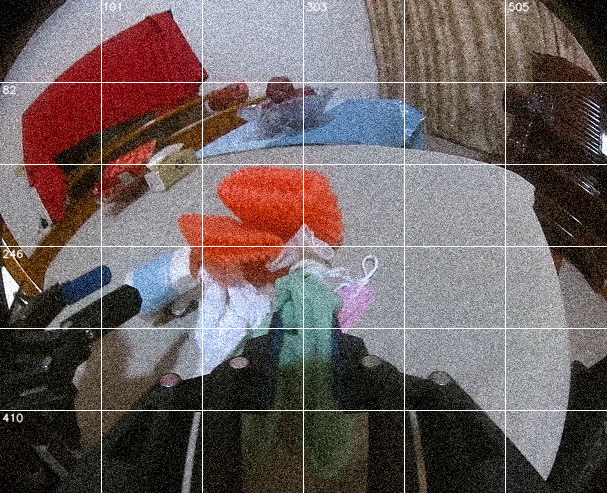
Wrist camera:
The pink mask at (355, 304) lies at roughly 15 cm from the camera.
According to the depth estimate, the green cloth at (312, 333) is 11 cm from the camera.
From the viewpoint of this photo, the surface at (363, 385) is 7 cm away.
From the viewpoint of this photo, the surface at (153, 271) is 16 cm away.
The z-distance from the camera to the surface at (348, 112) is 58 cm.
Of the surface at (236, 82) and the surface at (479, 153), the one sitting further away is the surface at (479, 153).
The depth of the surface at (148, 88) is 78 cm.
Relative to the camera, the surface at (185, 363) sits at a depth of 15 cm.
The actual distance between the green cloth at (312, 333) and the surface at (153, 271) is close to 14 cm.
